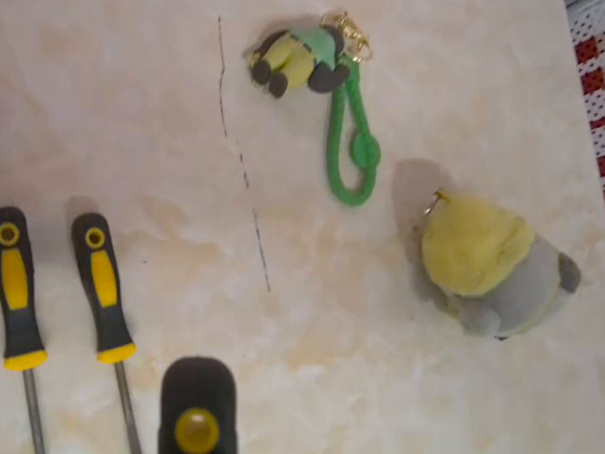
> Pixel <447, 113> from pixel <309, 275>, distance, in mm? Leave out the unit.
172
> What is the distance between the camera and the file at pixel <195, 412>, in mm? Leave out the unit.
82
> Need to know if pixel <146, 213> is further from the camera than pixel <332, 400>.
no
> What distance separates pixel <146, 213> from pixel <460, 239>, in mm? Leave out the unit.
179
